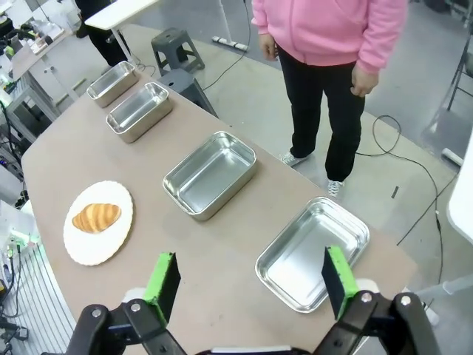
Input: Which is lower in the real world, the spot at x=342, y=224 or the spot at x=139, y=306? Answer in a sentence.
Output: The spot at x=342, y=224 is lower.
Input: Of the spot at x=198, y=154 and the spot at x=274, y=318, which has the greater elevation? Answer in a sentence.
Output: The spot at x=198, y=154 is higher.
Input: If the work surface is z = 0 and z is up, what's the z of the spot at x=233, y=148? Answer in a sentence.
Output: Its height is 1.5 cm.
